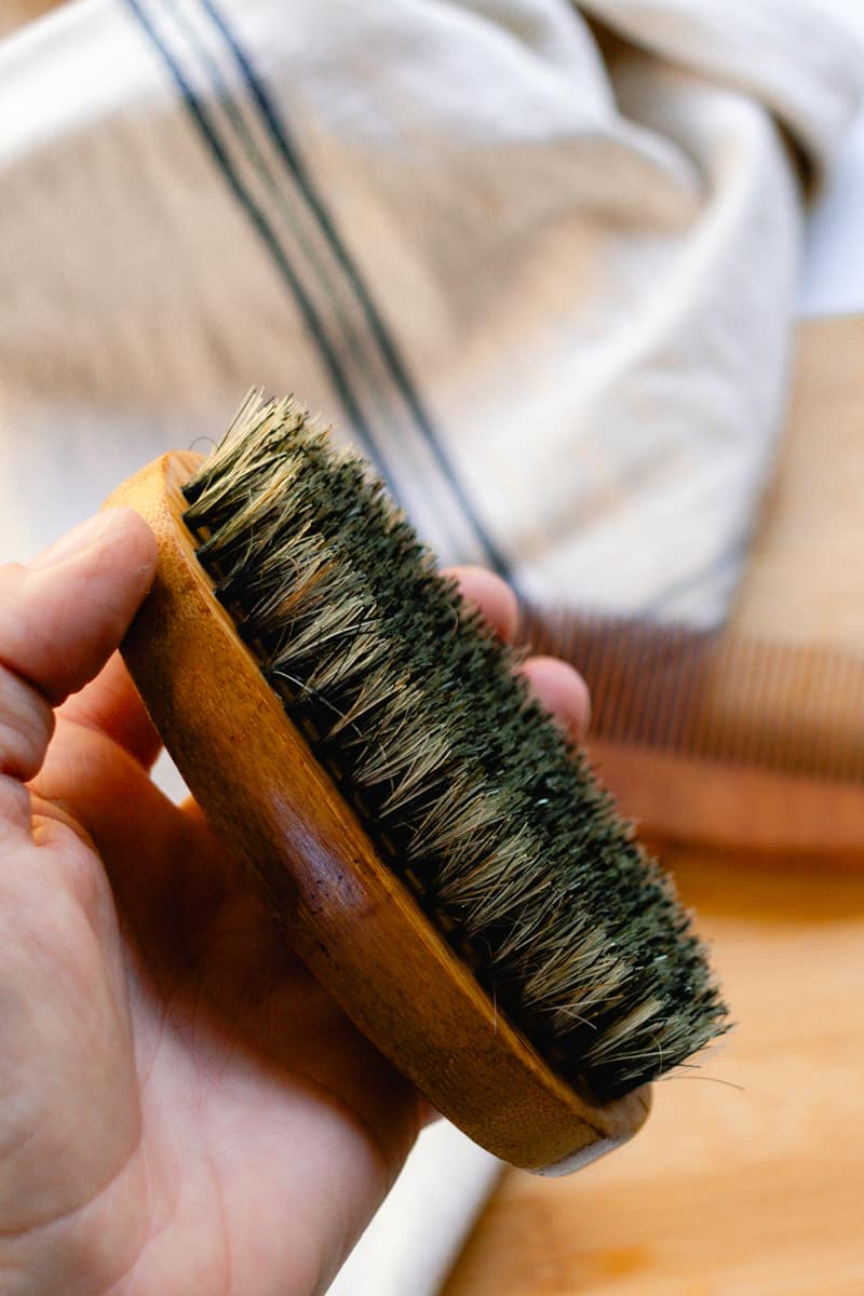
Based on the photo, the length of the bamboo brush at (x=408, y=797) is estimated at 110 mm.
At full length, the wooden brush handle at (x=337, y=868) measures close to 104 mm.
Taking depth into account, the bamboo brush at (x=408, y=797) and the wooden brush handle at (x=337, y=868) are 16 mm apart.
